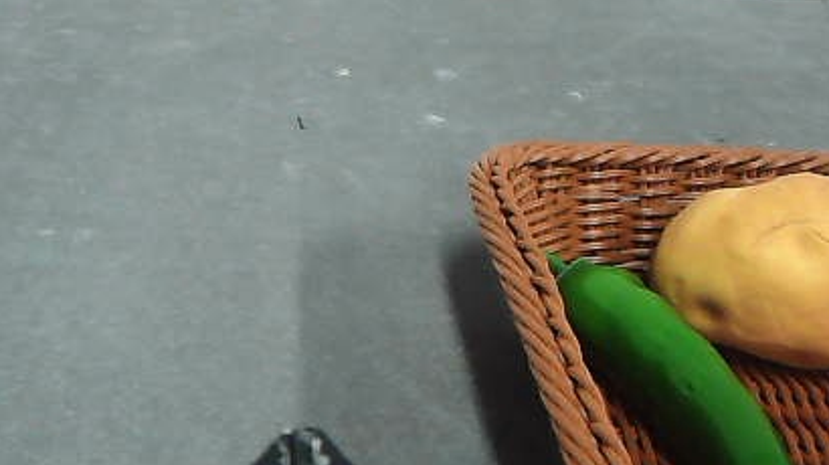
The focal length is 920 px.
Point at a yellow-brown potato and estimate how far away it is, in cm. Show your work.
Pixel: (801, 269)
Edges: (792, 174), (792, 364)
Apparent span = 364 - 174 = 190 px
Physical span: about 6.5 cm
Distance from the camera = focal length * physical span / apparent span = 920 * 6.5 / 190 = 31.5 cm
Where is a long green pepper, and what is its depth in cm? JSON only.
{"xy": [712, 427], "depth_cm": 26.5}
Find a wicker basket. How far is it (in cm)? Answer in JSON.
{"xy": [599, 203], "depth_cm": 36.2}
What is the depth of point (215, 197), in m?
0.439
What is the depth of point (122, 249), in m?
0.396
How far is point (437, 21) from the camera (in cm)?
68.2
